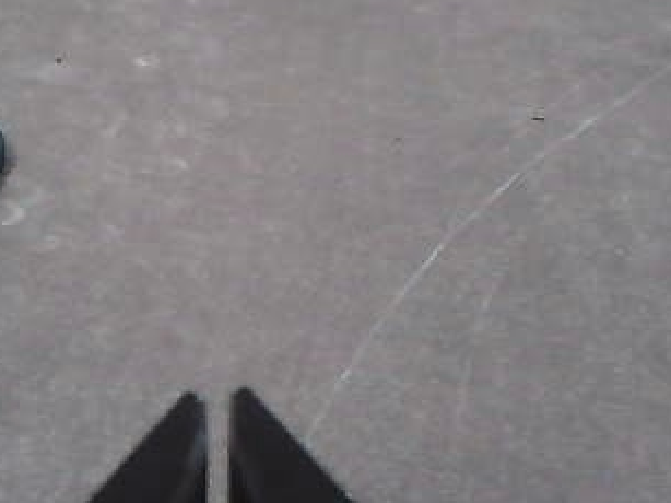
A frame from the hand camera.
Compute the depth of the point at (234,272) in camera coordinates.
Depth: 13.4 inches.

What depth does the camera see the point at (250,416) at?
The camera is 4.5 inches from the point at (250,416).

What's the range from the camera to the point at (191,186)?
It's about 14.9 inches away.

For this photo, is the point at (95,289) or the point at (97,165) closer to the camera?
The point at (95,289), it seems.

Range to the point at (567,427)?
12.2 inches from the camera.

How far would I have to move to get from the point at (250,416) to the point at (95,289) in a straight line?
I'd say 8.6 inches.

